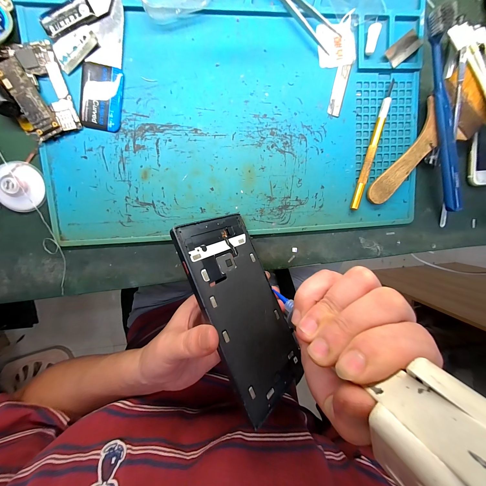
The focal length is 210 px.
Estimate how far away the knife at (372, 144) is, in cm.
22.1
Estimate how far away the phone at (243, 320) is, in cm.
18.3
